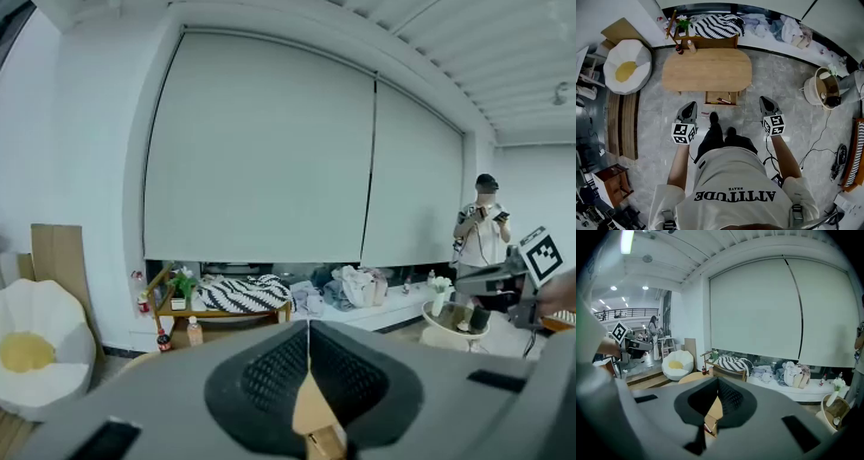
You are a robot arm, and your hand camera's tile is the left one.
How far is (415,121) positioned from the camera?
149.1 cm

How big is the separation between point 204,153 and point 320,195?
89.0 cm

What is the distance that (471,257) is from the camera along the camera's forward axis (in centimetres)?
115.0

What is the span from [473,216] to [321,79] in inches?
69.61

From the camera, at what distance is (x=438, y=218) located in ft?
5.758

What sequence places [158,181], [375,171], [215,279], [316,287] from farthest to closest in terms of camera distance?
[316,287] → [375,171] → [158,181] → [215,279]

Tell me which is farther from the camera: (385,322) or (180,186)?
(385,322)

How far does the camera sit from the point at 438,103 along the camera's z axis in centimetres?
140.1

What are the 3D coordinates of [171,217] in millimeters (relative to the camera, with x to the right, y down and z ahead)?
(-802, -92, 1141)

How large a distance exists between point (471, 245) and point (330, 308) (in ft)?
4.706

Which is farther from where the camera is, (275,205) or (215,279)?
(275,205)

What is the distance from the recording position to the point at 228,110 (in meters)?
1.119

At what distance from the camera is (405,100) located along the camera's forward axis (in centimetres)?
143.0

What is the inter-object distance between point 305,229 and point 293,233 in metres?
0.100

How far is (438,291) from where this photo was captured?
1084 mm

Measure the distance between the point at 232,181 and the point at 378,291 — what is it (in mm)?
1473

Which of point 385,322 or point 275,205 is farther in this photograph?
point 385,322

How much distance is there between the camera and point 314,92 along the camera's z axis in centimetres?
122.4

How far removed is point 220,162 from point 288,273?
116.2 cm

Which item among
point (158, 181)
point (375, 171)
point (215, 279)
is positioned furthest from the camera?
point (375, 171)

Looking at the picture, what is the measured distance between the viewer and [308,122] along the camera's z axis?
1.256 m

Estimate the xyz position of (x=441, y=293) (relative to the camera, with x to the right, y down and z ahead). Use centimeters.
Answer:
(118.5, 50.1, 105.6)

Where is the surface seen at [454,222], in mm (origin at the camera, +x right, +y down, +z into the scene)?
(2269, -117, 1862)
